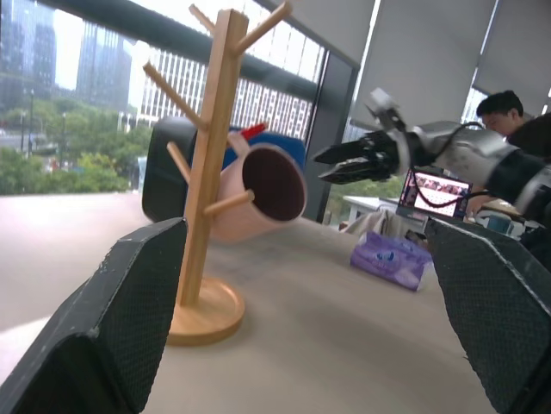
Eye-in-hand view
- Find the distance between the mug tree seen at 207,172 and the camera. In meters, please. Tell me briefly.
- It's roughly 0.289 m from the lens.
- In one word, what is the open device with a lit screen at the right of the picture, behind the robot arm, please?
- Laptop
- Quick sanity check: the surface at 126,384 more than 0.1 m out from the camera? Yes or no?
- No.
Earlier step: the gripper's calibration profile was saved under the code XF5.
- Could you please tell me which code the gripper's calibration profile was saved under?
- The calibration profile was saved under the code XF5.
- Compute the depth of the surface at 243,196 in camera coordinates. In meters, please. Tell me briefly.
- It's roughly 0.274 m from the lens.
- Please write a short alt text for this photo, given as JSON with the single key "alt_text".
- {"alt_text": "A pink mug hanging on a wooden stand on a table, with a robot arm nearby and windows behind."}
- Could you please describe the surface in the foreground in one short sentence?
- It is a plain, light-coloured tabletop.
